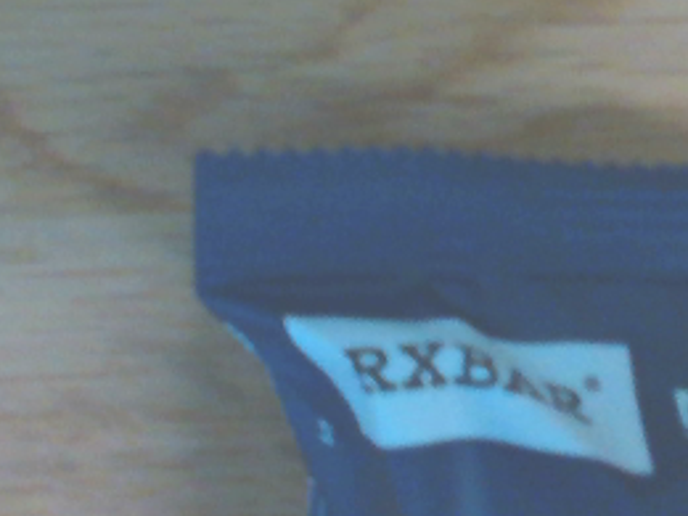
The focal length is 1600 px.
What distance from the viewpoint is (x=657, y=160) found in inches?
6.27

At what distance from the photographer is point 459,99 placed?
6.19 inches

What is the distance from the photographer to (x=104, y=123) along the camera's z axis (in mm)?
154

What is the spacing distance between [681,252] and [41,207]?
0.060 metres

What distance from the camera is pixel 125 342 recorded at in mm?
155

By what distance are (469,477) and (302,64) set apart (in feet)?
0.152

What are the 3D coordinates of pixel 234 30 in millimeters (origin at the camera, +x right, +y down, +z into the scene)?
(-11, -22, 155)

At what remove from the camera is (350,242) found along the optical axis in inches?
5.47

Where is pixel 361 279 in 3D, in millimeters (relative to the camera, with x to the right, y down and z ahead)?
(1, 2, 139)

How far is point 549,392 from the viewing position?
13.5 cm

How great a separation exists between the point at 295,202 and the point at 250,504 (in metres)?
0.033

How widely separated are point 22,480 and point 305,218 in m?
0.040

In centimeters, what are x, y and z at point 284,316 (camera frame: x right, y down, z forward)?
(-0.5, 0.5, 13.7)

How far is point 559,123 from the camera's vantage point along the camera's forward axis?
0.158 meters

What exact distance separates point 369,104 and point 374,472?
4.0 cm

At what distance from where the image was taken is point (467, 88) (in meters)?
0.157

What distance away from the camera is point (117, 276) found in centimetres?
15.5
